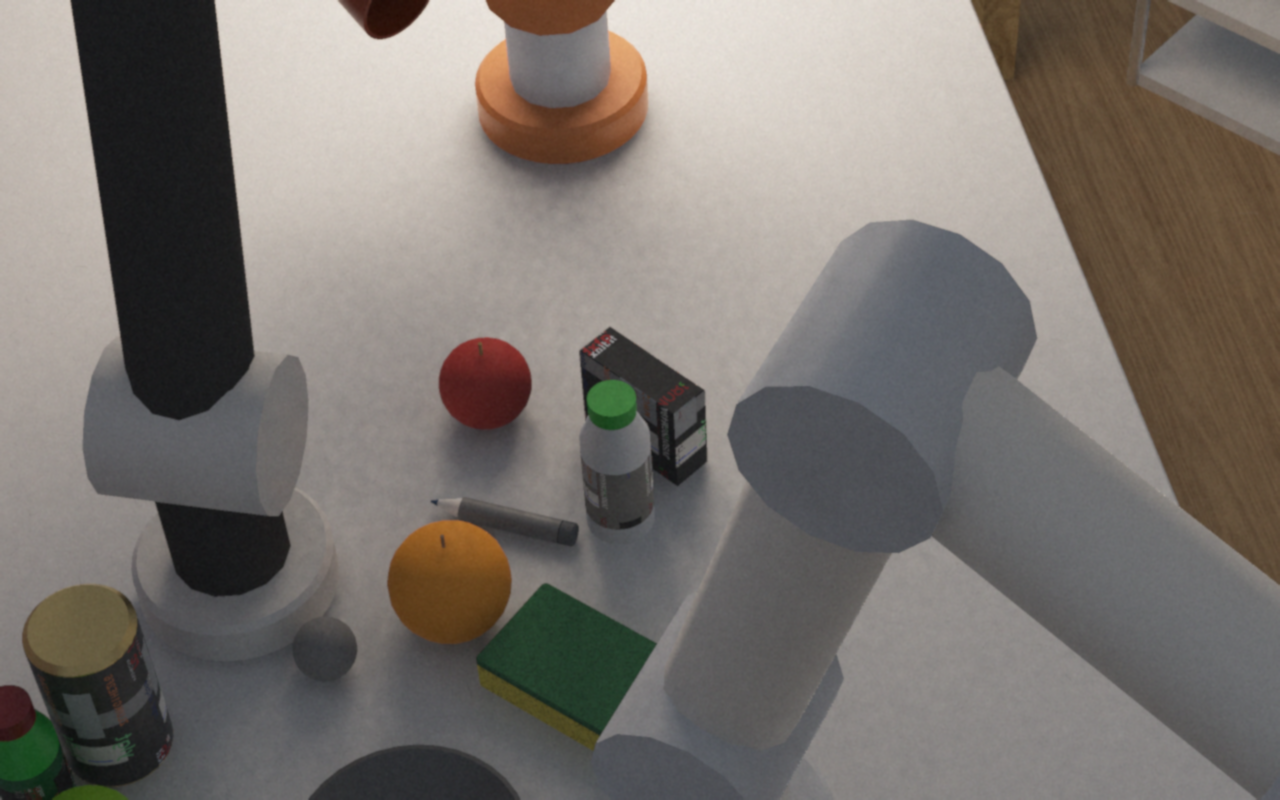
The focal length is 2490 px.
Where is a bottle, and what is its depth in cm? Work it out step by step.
Position in the image: (616, 465)
Opposite edges: (581, 464), (650, 459)
Apparent size = sqrt((650 - 581)**2 + (464 - 459)**2) = 69 px
Physical size ~ 4.3 cm
Depth = focal length * physical size / apparent size = 2490 * 4.3 / 69 = 155.2 cm
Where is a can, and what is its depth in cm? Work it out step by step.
Position in the image: (98, 684)
Opposite edges: (44, 703), (153, 667)
Apparent size = sqrt((153 - 44)**2 + (703 - 667)**2) = 115 px
Physical size ~ 6.5 cm
Depth = focal length * physical size / apparent size = 2490 * 6.5 / 115 = 140.7 cm
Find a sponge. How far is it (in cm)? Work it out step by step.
Position in the image: (564, 663)
Opposite edges: (530, 713), (591, 607)
Apparent size = sqrt((591 - 530)**2 + (713 - 607)**2) = 122 px
Physical size ~ 7.6 cm
Depth = focal length * physical size / apparent size = 2490 * 7.6 / 122 = 155.1 cm
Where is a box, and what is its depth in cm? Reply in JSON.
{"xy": [655, 401], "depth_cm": 158.7}
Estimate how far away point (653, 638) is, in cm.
155.2
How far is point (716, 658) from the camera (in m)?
1.242
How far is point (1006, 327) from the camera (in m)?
1.076
